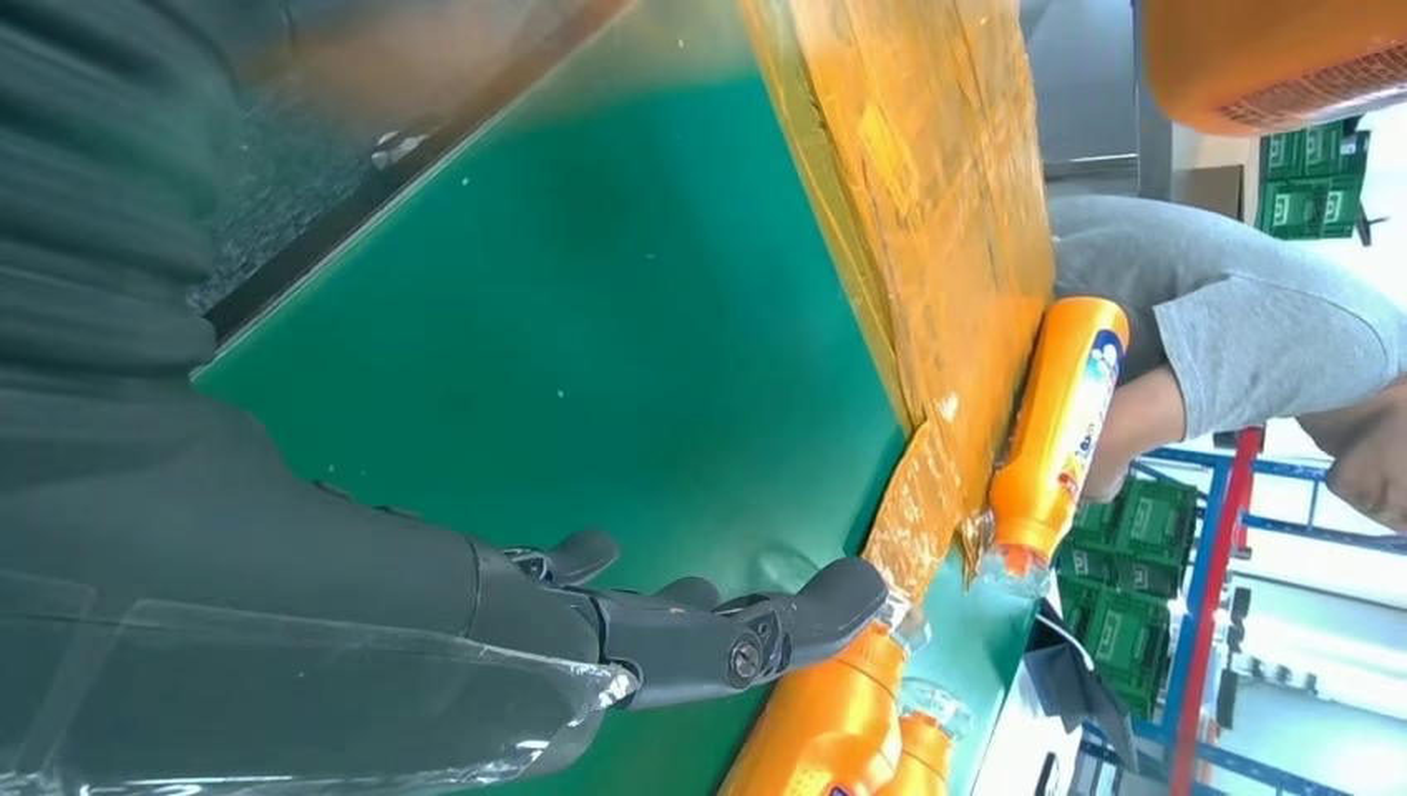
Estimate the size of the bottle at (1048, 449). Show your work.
Actual size: about 27.9 cm
Endpoints: (1006, 584), (1096, 299)
Size in the image = sqrt((1096 - 1006)^2 + (584 - 299)^2) = 299 px
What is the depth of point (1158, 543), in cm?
247.5
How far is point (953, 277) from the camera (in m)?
0.524
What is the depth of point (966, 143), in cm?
50.4
